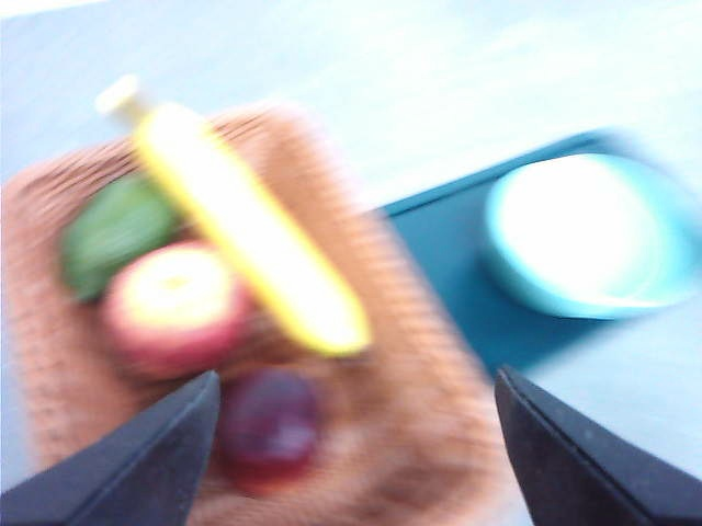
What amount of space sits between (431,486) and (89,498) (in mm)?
210

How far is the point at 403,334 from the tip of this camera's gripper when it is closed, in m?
0.160

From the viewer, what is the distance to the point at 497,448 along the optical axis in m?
0.251

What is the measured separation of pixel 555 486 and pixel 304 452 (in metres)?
0.172

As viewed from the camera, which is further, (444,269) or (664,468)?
(444,269)

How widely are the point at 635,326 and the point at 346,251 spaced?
0.751ft

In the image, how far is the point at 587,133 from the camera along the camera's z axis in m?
0.492

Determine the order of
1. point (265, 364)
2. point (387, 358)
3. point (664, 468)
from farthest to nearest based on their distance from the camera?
point (265, 364)
point (387, 358)
point (664, 468)

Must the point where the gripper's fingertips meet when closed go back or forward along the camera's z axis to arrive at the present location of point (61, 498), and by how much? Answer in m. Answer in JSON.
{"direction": "back", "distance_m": 0.051}

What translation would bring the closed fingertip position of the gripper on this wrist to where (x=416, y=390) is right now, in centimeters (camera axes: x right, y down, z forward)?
(3.1, 4.1, 15.4)

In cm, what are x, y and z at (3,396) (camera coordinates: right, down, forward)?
(-21.1, 7.9, 29.6)

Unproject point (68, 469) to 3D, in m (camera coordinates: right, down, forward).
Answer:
(-0.047, 0.033, 0.080)

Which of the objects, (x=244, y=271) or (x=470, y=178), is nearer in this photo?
(x=244, y=271)

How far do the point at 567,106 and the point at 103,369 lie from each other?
478 mm

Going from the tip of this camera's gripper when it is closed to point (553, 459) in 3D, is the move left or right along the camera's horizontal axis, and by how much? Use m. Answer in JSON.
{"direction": "right", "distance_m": 0.035}

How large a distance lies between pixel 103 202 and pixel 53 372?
0.105 metres

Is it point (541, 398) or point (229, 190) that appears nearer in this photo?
point (541, 398)

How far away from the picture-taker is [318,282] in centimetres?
30.7

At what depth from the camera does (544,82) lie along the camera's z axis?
1.739ft

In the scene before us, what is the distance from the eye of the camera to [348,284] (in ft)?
1.030

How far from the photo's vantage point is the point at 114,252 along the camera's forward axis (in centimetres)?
29.0

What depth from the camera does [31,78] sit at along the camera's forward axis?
1.486 ft

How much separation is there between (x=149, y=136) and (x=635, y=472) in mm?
294

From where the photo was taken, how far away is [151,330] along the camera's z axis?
0.828ft

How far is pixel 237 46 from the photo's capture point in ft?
1.674

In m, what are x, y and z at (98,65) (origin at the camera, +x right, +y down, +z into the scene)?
(-0.246, -0.188, 0.472)

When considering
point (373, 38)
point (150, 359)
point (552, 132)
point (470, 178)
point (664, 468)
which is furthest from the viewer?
point (373, 38)
